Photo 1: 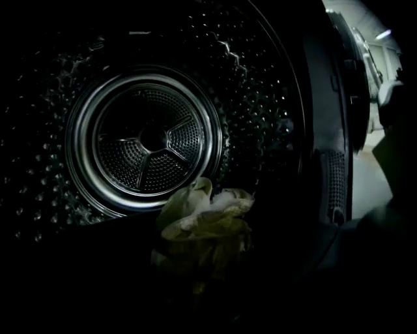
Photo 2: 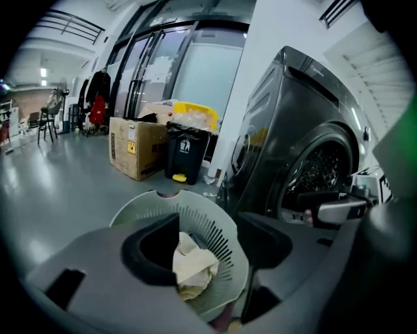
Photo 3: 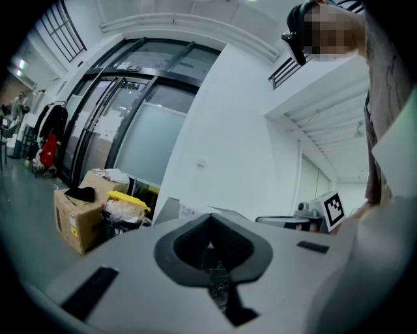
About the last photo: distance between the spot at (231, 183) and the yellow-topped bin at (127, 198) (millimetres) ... 1147
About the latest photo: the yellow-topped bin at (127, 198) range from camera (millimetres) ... 663
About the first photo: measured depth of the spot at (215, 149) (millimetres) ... 446
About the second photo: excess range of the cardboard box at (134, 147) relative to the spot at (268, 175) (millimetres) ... 388
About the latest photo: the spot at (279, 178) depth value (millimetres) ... 1479
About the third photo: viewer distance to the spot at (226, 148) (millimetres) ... 1259
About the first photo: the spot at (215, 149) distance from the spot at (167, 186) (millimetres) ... 265
